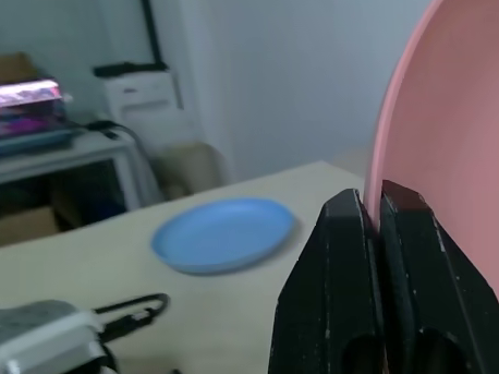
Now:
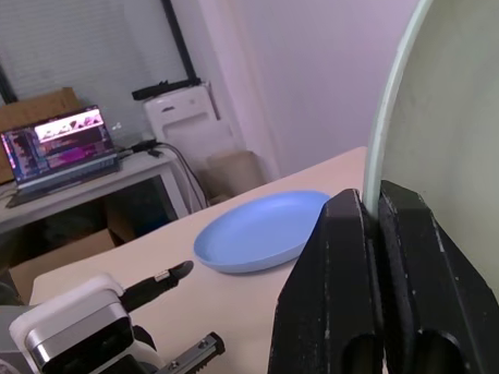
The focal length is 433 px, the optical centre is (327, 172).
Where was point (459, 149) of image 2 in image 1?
hidden
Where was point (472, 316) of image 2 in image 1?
on the gripper
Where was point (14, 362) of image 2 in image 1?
out of view
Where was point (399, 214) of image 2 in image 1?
on the gripper
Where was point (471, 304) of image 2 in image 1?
on the gripper
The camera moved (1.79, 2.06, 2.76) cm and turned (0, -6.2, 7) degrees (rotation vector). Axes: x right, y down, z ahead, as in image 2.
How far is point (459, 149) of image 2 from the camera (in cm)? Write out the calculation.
Same point in image 1: hidden, so can't triangulate
Estimated depth ≈ 11.3 cm
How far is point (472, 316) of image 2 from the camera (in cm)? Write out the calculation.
Same point in image 1: it moves with the camera, so can't triangulate
Estimated depth ≈ 6.2 cm
